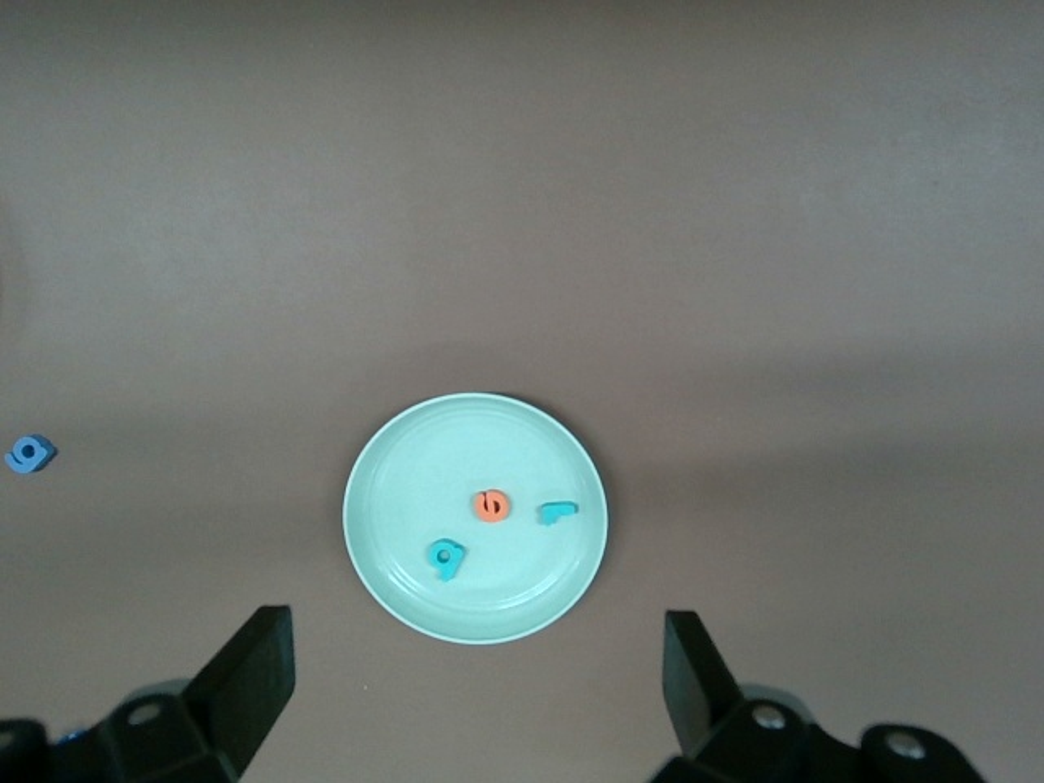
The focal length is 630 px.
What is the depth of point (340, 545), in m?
0.508
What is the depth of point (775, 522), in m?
0.488
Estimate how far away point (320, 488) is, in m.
0.500
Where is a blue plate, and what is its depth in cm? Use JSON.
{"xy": [468, 566], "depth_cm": 50.0}
